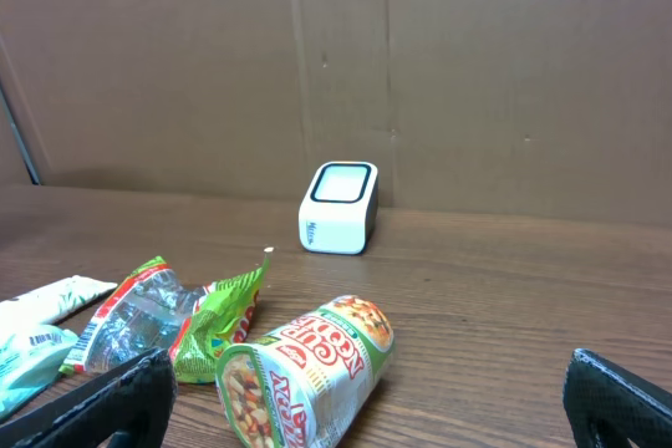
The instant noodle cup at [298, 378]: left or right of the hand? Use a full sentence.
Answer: To center on the instant noodle cup at [298, 378], the arm must translate left.
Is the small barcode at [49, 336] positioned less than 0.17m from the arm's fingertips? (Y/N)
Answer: N
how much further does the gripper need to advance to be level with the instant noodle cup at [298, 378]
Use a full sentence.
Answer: In the gripper's forward direction, the gap from the tips to the instant noodle cup at [298, 378] measures 4.0in.
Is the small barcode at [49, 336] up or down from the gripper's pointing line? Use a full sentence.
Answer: For pointing at the small barcode at [49, 336], the required vertical shift in the tool frame is down.
